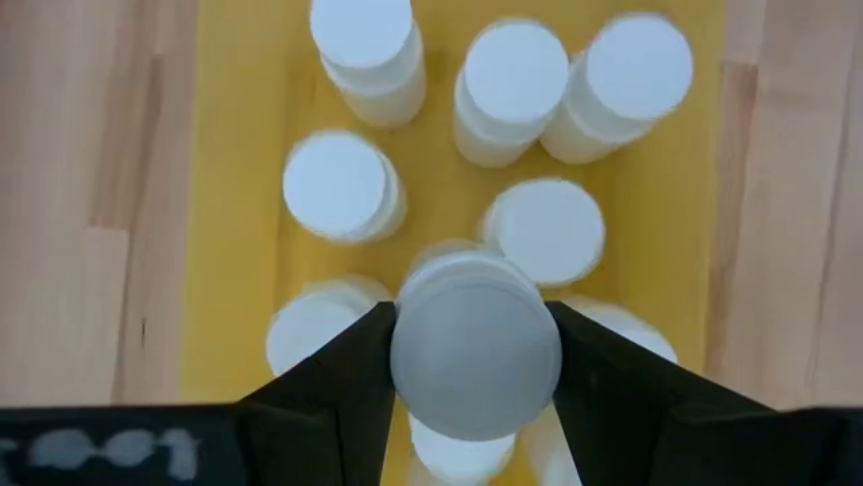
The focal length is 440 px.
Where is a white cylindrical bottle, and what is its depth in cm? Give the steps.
Pixel: (630, 73)
Edges: (578, 55), (650, 128)
Span in pixels = sqrt((650 - 578)**2 + (128 - 55)**2) = 103 px
Real span ~ 3.5 cm
Distance = focal length * real span / span in pixels = 440 * 3.5 / 103 = 15.0 cm
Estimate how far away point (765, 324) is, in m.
0.215
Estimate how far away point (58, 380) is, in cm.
22.4
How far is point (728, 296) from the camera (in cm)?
21.5
